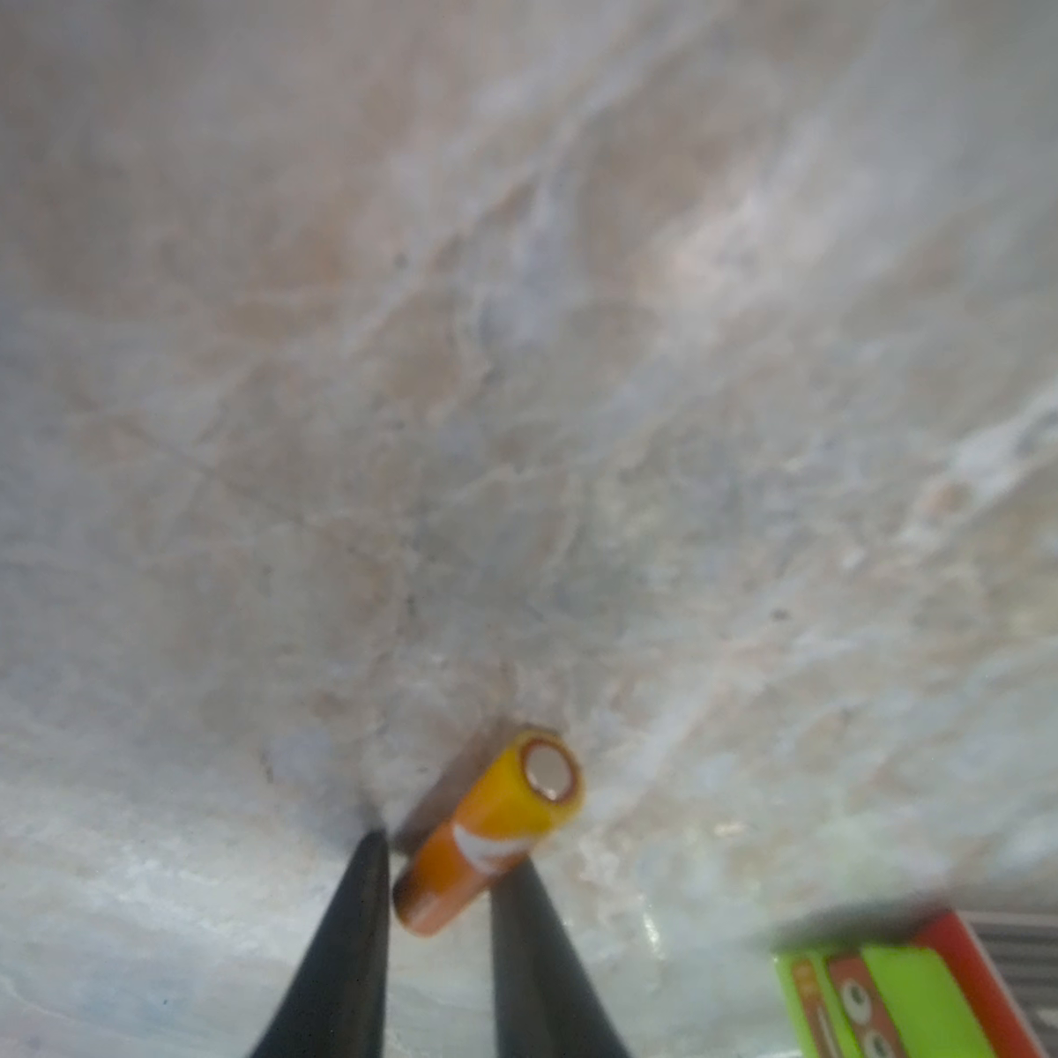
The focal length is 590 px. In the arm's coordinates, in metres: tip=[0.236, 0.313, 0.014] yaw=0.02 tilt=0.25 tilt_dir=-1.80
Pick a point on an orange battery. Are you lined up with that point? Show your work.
Orange battery: at (523, 799)
Where the gripper would land: (434, 848)
Offset right in the picture: about 0.012 m
Offset up in the picture: about 0.031 m
Picture right, in the arm's axes = (cos(yaw), sin(yaw)) = (cos(0.02), sin(0.02)) = (1.000, 0.020)
Picture up, in the arm's axes = (-sin(yaw), cos(yaw)) = (-0.020, 1.000)
Move = offset right * picture right + offset up * picture up = 0.012 * (1.000, 0.020) + 0.031 * (-0.020, 1.000) = (0.011, 0.031) m
Goal = tip + move = (0.236, 0.313) + (0.011, 0.031) = (0.247, 0.344) m
Length of the move = sqrt(0.011^2 + 0.031^2) = 0.033 m
Lined up (within 0.02 m)? 0.033 >= 0.02, so no
